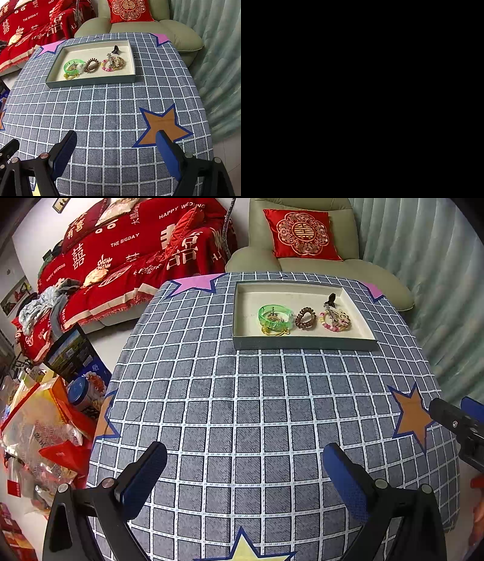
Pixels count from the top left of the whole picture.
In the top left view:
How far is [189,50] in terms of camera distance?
67.8 centimetres

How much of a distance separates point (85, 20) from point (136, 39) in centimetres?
93.8

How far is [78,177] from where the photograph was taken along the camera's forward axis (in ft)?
0.678

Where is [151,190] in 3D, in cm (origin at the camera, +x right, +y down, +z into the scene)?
(7.3, 20.5, 18.8)

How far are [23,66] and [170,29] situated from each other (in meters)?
1.680

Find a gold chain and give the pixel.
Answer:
(71,76)

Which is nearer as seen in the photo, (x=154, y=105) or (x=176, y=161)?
(x=176, y=161)

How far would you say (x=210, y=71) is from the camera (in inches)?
25.93

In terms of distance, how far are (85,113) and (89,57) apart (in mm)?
234

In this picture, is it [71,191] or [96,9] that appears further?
[96,9]

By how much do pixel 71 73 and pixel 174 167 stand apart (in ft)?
1.243

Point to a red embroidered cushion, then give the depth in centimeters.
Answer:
(128, 6), 80.0 centimeters

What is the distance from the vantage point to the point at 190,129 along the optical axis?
262 mm

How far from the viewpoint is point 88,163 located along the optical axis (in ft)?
0.740

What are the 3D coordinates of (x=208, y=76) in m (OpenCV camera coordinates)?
(0.671, -0.170, 0.675)

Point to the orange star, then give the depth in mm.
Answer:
(162, 126), 273 mm

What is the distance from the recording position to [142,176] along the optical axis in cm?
20.9

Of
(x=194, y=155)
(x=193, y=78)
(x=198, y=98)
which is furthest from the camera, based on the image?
(x=193, y=78)

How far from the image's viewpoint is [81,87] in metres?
0.343

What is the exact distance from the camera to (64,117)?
289 millimetres
